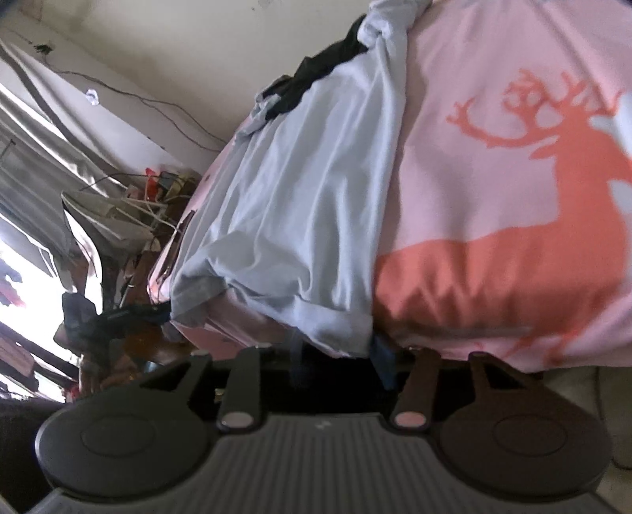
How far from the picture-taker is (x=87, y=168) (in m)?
0.933

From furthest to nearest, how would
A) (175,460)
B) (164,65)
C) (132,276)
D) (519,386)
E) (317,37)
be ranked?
(132,276) → (164,65) → (317,37) → (519,386) → (175,460)

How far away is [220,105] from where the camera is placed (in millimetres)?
780

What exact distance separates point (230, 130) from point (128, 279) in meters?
0.606

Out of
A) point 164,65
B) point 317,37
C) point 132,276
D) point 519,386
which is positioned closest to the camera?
point 519,386

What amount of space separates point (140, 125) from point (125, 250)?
0.427m

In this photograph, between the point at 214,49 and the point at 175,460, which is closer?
the point at 175,460

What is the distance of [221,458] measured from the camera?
0.143ft

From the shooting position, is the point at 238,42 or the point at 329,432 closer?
the point at 329,432

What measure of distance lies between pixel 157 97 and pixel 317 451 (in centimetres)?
110.6

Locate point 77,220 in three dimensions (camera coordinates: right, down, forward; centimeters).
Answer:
(-86.4, -16.1, 75.5)

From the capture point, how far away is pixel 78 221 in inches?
29.77

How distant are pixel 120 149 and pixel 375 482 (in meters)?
1.246

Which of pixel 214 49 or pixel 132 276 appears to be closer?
pixel 214 49

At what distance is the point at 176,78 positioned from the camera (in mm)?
693

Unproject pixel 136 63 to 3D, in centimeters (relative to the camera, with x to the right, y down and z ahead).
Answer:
(-60.0, -65.0, 63.1)

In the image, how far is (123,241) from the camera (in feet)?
2.555

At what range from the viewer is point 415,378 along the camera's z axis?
0.242 feet

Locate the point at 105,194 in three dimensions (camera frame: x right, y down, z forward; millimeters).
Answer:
(-980, -325, 1029)

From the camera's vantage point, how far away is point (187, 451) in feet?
0.143

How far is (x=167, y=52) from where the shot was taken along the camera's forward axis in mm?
597

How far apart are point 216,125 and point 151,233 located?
0.410 meters

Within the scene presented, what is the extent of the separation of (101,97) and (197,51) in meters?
0.412
